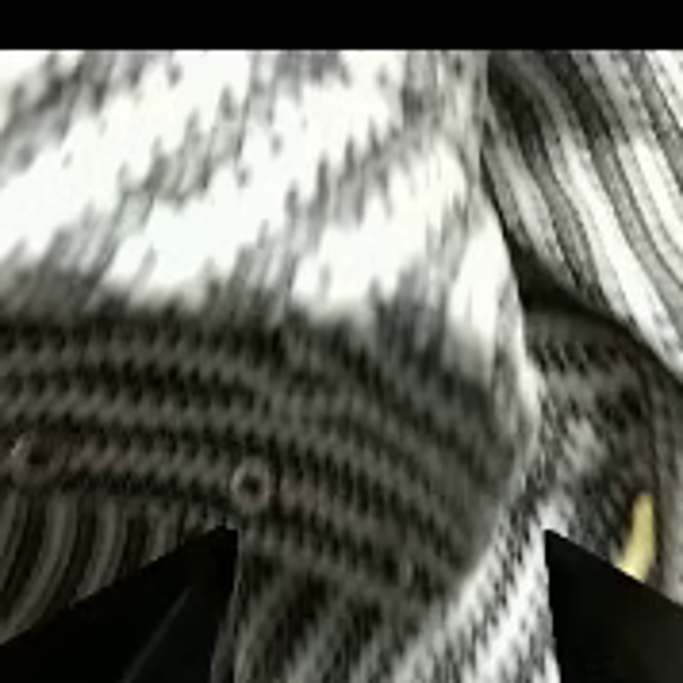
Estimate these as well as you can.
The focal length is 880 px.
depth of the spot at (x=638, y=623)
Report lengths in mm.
121 mm

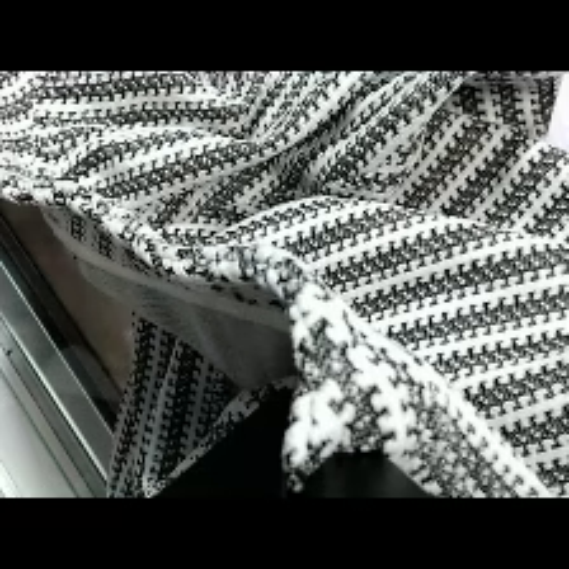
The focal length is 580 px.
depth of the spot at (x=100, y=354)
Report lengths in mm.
427 mm

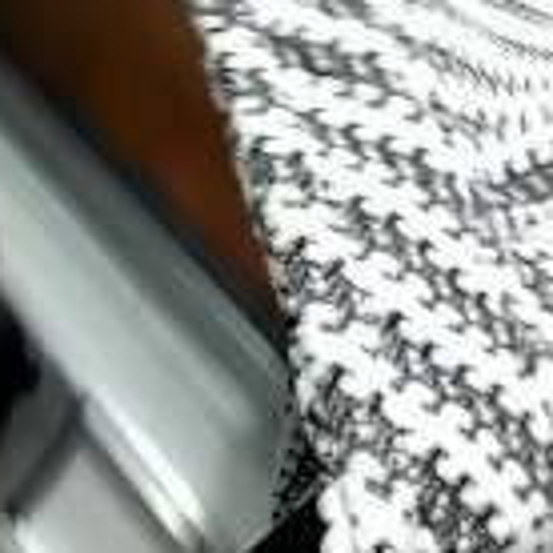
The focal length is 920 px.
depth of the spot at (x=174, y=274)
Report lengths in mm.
582 mm

